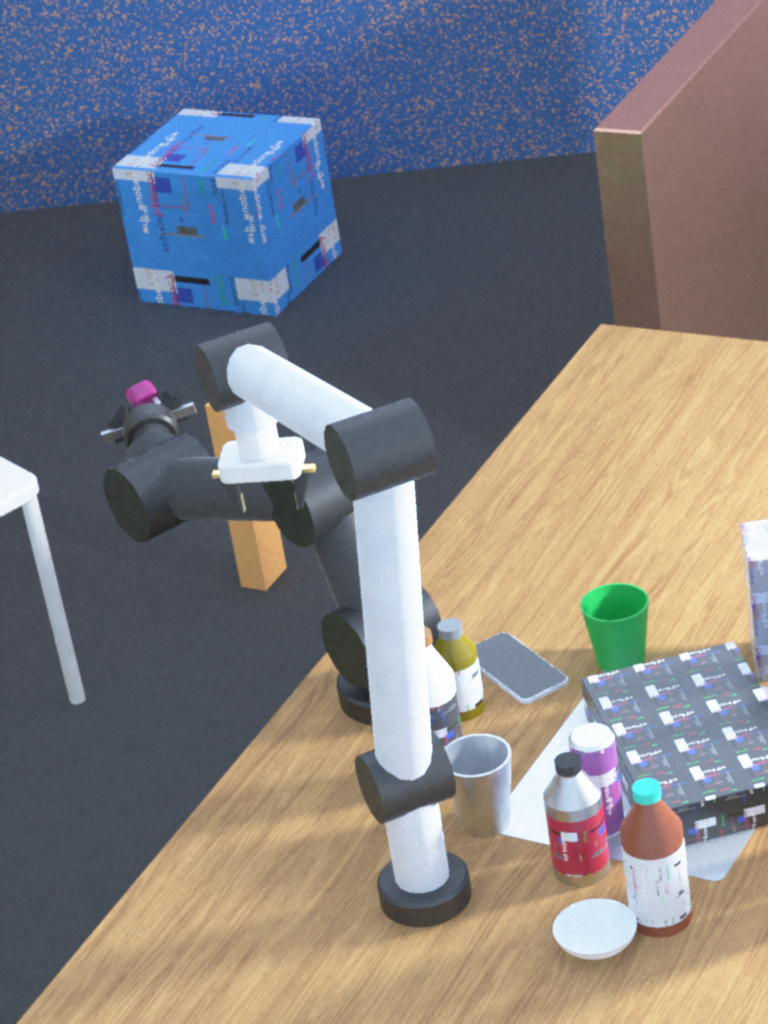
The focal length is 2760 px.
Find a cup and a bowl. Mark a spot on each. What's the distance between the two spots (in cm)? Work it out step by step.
Cup: pixel (616, 624), depth ≈ 342.0 cm
Bowl: pixel (595, 928), depth ≈ 305.9 cm
Gap across the image ≈ 32.7 cm
Depth gap = 342.0 - 305.9 = 36.1 cm
Straight-line distance = √(gap across the image² + depth gap²) = √(32.7² + 36.1²) = 48.7 cm
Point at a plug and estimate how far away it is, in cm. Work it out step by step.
Position in the image: (142, 394)
Edge pixels: (127, 396), (156, 391)
Size in the image = √((156 - 127)² + (396 - 391)²) = 29 px
Actual size ≈ 4.0 cm
Distance from the camera = focal length · actual size / size in the image = 2760 · 4.0 / 29 = 380.7 cm
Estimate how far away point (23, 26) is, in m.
6.600
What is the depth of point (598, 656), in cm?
347.4
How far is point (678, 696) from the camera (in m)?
3.315
